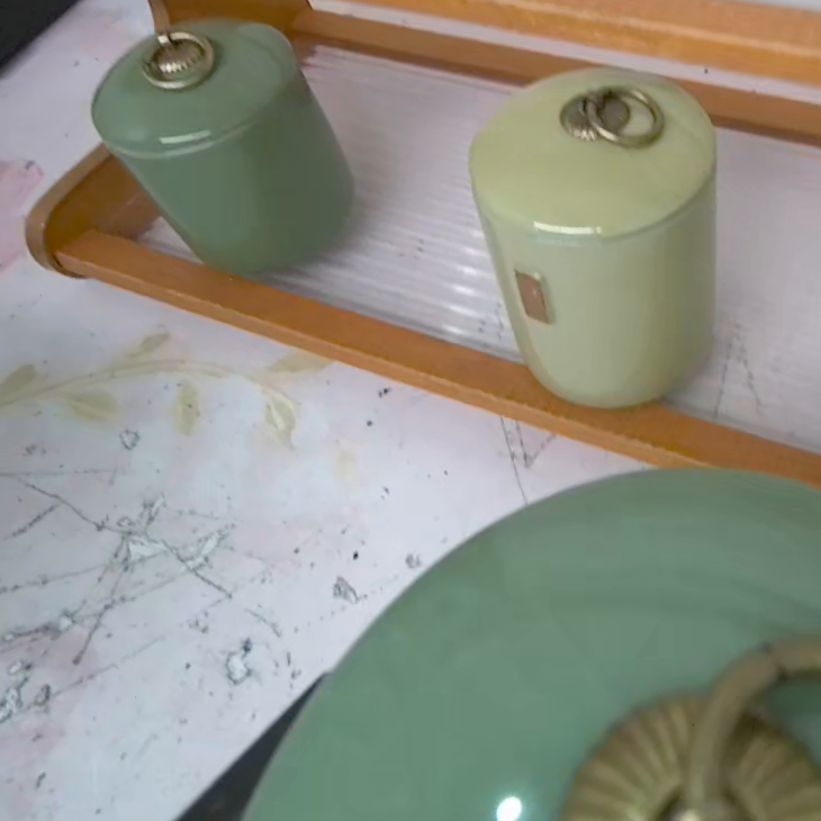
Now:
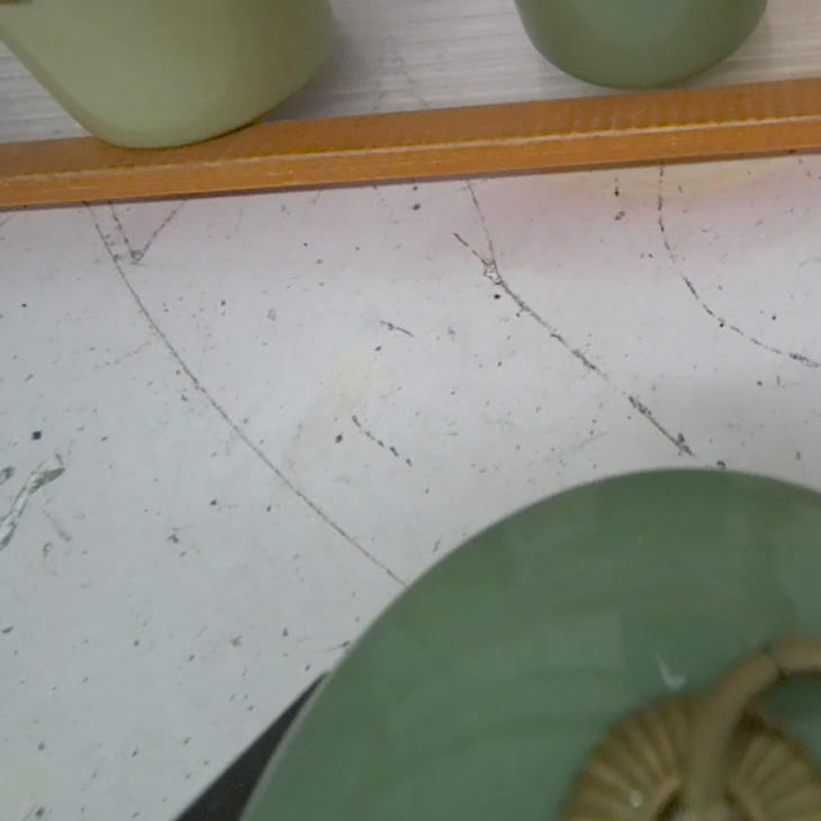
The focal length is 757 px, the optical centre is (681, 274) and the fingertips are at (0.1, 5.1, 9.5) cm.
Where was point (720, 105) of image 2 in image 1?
out of view
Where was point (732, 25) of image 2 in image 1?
out of view
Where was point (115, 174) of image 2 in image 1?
[540, 412]
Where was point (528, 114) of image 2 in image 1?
out of view
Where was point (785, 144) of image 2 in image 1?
out of view
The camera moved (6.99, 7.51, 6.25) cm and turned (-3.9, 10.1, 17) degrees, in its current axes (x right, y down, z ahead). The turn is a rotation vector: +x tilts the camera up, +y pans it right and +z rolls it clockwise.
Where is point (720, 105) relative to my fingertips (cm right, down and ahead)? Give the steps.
Match in image 1: out of view, so can't triangulate
Depth by eye ≈ 19.7 cm
Right of the camera ≈ 1.0 cm
Down from the camera ≈ -4.1 cm
From the fingertips = (right, down, depth) − fingertips = (1.0, -4.1, 19.7) − (0.1, 5.1, 9.5) = (0.9, -9.2, 10.2) cm
Between the fingers? no
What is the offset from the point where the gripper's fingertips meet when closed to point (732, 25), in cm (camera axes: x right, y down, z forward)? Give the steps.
Match in image 1: out of view, so can't triangulate
Depth by eye ≈ 20.0 cm
Right of the camera ≈ 1.4 cm
Down from the camera ≈ -6.1 cm
From the fingertips = (right, down, depth) − fingertips = (1.4, -6.1, 20.0) − (0.1, 5.1, 9.5) = (1.3, -11.2, 10.5) cm
Between the fingers? no
